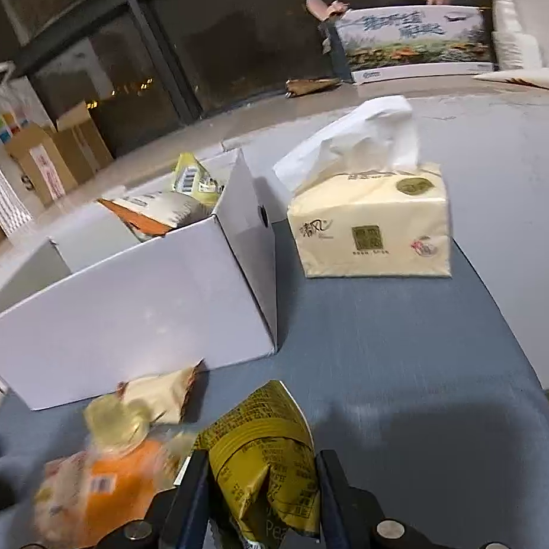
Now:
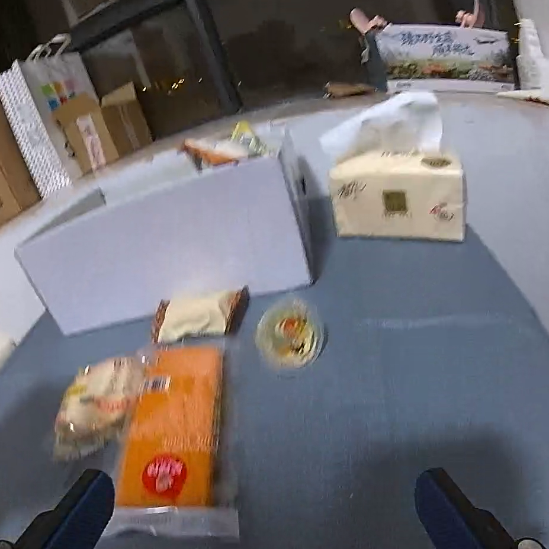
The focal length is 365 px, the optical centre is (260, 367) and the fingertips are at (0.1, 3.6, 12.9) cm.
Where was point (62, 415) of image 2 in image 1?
[36, 522]
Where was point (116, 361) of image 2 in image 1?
[79, 462]
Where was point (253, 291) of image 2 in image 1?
[211, 364]
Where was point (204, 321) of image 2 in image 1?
[157, 412]
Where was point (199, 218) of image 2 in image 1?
[141, 294]
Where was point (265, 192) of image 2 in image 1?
[206, 260]
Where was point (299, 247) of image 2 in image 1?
[256, 315]
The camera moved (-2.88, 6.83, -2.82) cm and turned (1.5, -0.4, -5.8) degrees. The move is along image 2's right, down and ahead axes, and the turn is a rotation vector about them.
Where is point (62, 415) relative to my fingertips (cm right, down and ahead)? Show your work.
In image 1: (36, 522)
Lens distortion: too large to triangulate
Estimated depth ≈ 24.8 cm
Right of the camera ≈ -15.2 cm
Down from the camera ≈ 3.6 cm
Offset = (right, down, depth) − fingertips = (-15.2, 3.6, 24.8) − (0.1, 3.6, 12.9) = (-15.3, 0.0, 11.9) cm
Between the fingers? no
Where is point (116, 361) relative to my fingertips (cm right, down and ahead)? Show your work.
In image 1: (79, 462)
Lens distortion: too large to triangulate
Estimated depth ≈ 27.7 cm
Right of the camera ≈ -11.5 cm
Down from the camera ≈ -0.5 cm
Offset = (right, down, depth) − fingertips = (-11.5, -0.5, 27.7) − (0.1, 3.6, 12.9) = (-11.6, -4.1, 14.8) cm
Between the fingers? no
